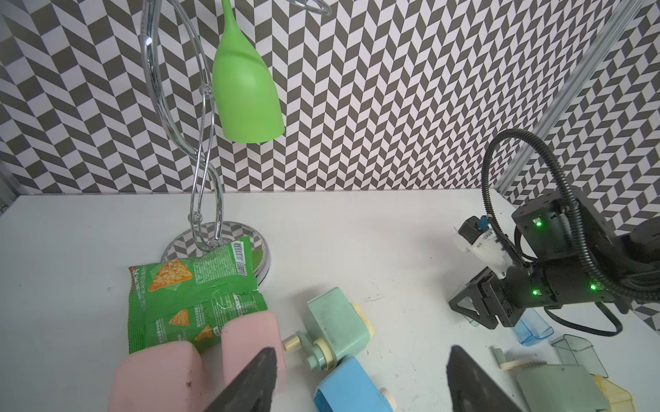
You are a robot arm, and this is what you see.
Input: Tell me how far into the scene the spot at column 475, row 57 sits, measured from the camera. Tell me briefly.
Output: The spot at column 475, row 57 appears at a camera distance of 19.3 in.
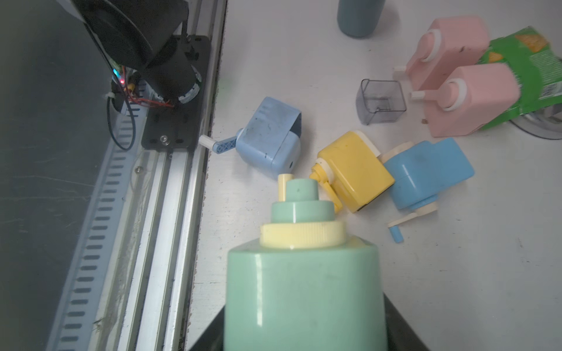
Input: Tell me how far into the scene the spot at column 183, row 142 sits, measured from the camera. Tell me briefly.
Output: The spot at column 183, row 142 appears at a camera distance of 10.8 in.
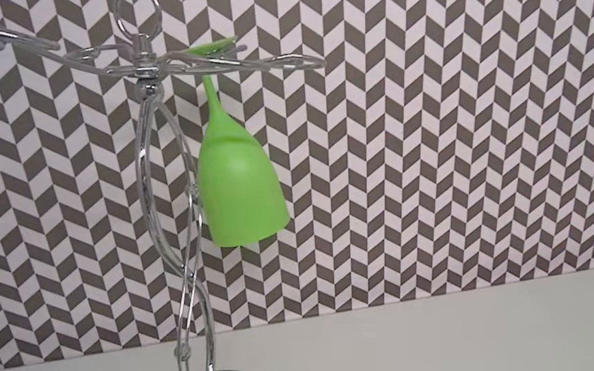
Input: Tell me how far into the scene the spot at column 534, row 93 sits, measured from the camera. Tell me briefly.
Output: The spot at column 534, row 93 appears at a camera distance of 23.8 in.
